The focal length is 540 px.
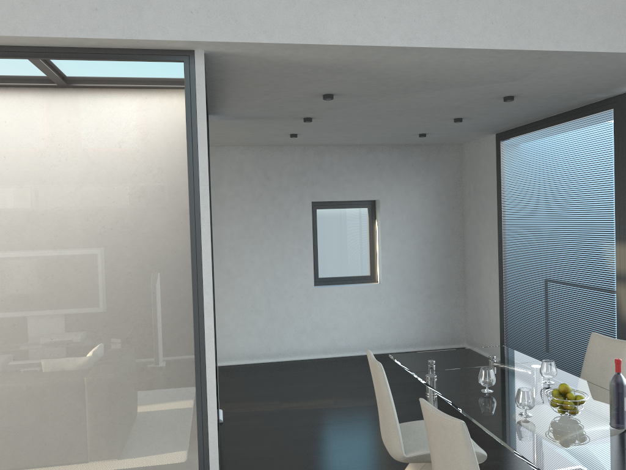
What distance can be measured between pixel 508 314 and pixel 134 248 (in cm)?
465

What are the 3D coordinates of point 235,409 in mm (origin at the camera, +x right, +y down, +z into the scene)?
(-731, 1645, 5127)

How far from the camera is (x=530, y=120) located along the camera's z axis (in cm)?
551

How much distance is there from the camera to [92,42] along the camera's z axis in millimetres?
2765

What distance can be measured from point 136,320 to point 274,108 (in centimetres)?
228

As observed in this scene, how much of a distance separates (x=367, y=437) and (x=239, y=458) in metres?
1.04

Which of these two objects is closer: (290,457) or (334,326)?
(290,457)

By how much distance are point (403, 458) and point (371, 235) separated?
175 inches

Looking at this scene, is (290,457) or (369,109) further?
(369,109)

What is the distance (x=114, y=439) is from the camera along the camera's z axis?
2911 mm

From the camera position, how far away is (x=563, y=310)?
17.1 feet

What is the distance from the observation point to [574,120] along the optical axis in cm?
496

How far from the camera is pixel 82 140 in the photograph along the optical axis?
285 centimetres

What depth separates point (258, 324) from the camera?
678 centimetres

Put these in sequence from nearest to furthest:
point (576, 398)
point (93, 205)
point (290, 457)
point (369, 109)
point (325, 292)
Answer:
point (576, 398)
point (93, 205)
point (290, 457)
point (369, 109)
point (325, 292)

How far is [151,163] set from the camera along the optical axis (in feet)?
9.56

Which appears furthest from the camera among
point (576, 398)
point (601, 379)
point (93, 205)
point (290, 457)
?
point (290, 457)

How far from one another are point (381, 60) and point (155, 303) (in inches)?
75.3

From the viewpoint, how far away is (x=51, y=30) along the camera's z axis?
8.75 ft

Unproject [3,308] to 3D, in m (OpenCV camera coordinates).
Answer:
(-1.60, 0.38, 2.80)

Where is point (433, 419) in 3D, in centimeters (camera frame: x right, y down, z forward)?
(50, 77, 227)

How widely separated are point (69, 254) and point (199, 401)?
1052 millimetres

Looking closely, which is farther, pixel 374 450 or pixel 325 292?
pixel 325 292
